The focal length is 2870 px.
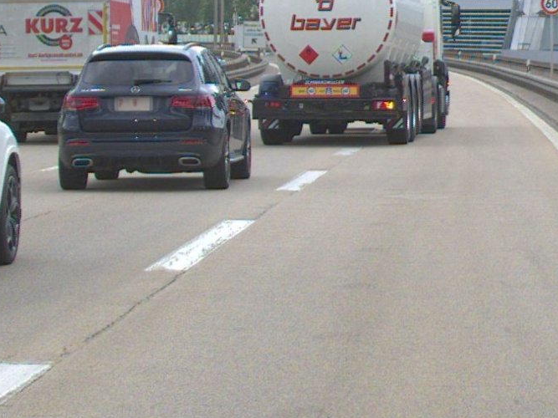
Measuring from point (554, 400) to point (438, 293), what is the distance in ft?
18.2

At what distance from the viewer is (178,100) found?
30.5m

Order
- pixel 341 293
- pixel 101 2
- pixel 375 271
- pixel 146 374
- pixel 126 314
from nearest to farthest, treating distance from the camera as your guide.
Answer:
pixel 146 374 < pixel 126 314 < pixel 341 293 < pixel 375 271 < pixel 101 2

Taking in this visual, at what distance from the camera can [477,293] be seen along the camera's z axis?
1824 cm

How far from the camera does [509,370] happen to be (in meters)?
13.9

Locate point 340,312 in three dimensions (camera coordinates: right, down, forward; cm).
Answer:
(37, 61, 1694)

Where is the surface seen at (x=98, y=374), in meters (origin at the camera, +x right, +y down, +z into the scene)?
(-0.85, 0.78, 13.70)

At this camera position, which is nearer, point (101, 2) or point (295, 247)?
point (295, 247)

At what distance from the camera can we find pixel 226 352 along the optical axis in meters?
14.7

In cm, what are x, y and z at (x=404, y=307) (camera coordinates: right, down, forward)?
(76, 59, 1733)

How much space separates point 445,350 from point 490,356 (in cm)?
35

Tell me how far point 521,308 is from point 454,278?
2.20 metres

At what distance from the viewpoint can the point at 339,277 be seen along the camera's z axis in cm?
1947

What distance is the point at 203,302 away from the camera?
17418mm

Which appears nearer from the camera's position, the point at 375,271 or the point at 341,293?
the point at 341,293

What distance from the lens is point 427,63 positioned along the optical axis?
168 feet

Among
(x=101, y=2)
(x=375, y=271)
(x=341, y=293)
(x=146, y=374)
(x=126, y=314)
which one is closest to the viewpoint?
(x=146, y=374)

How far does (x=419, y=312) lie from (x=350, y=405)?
444 cm

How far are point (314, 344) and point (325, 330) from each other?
67 cm

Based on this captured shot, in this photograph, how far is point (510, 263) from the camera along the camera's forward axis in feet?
67.5

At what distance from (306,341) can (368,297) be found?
2845mm

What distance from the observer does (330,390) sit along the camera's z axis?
13028mm

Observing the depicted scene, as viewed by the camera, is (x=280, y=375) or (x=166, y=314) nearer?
(x=280, y=375)
